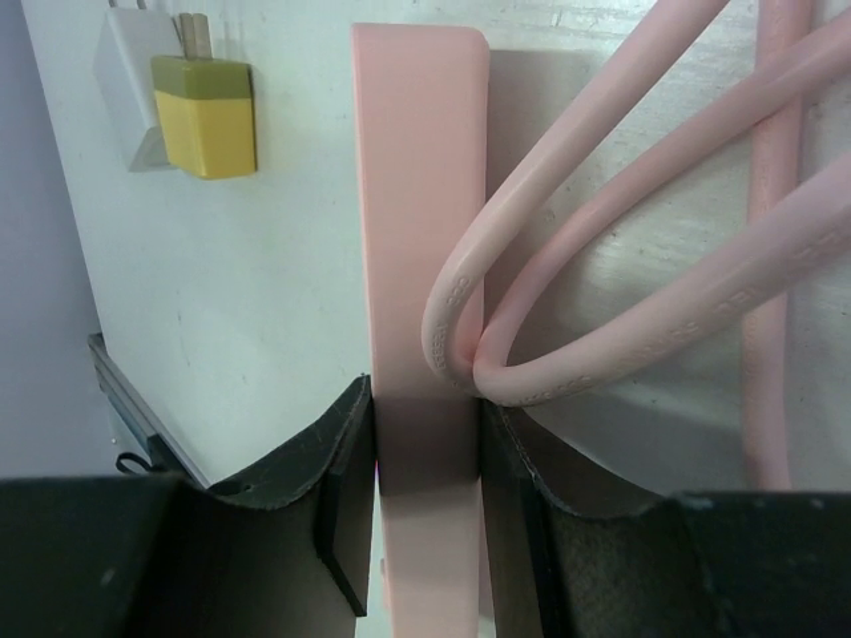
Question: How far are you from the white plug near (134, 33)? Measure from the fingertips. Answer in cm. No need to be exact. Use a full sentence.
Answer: From the end effector fingertips to the white plug near (134, 33) it is 22 centimetres.

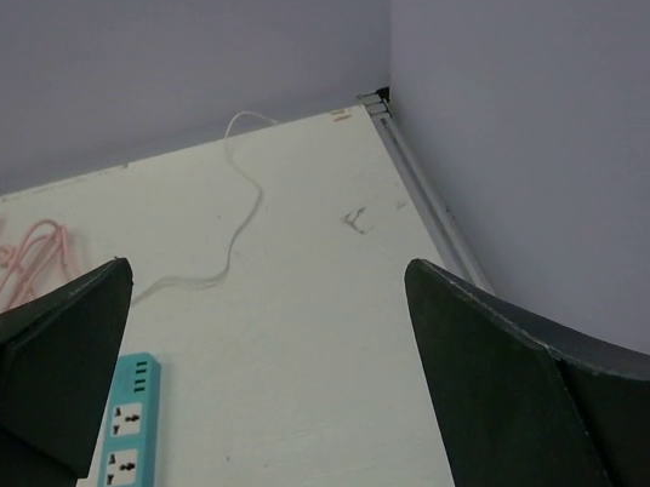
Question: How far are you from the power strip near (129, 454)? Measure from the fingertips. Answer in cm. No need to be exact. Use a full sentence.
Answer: From the end effector fingertips to the power strip near (129, 454) it is 45 centimetres.

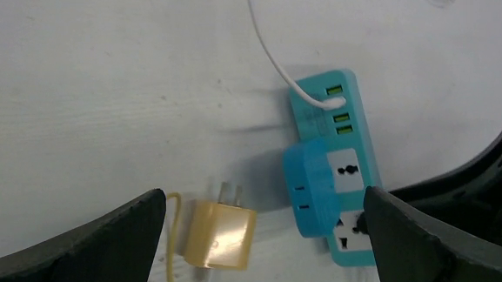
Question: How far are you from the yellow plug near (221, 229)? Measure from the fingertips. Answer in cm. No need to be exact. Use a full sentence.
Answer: From the end effector fingertips to the yellow plug near (221, 229) it is 9 centimetres.

